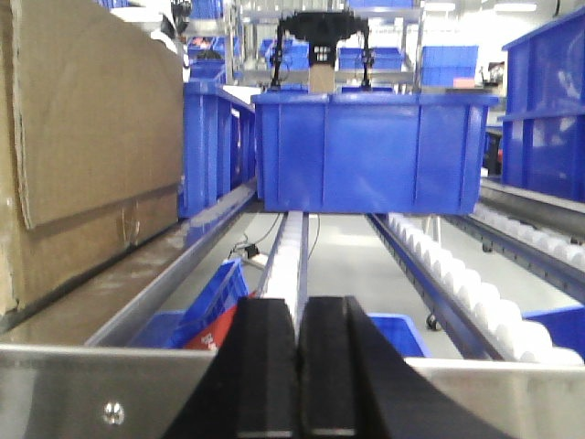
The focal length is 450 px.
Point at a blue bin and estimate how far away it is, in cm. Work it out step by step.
Pixel: (370, 150)
Edge pixels: (257, 150), (483, 153)
Span in the image = √((483 − 257)² + (153 − 150)²) = 226 px
True span ≈ 33.5 cm
Distance from the camera = focal length × true span ÷ span in the image = 450 × 33.5 ÷ 226 = 66.7 cm
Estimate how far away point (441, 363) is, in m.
0.208
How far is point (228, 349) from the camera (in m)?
0.093
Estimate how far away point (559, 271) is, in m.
0.466
